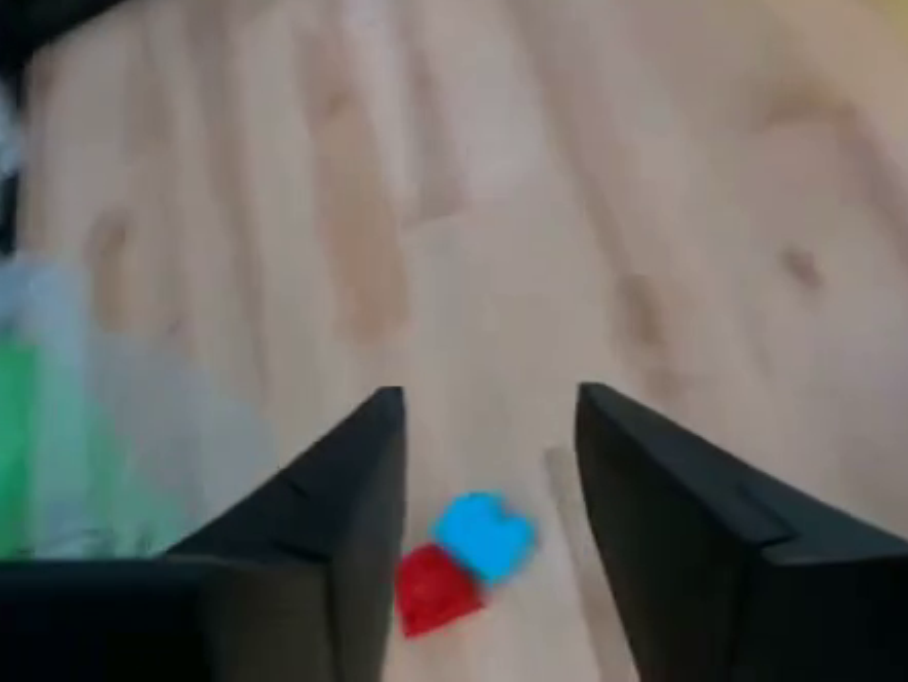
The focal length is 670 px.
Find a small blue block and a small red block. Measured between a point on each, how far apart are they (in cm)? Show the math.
Small blue block: at (481, 535), depth ≈ 26.2 cm
Small red block: at (436, 588), depth ≈ 27.3 cm
Offset across the image ≈ 3.1 cm
Depth offset = 27.3 - 26.2 = 1.1 cm
Straight-line distance = √(offset across the image² + depth offset²) = √(3.1² + 1.1²) = 3.3 cm
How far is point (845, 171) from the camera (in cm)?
28.4
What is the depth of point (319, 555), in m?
0.058
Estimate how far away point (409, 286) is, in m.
0.344
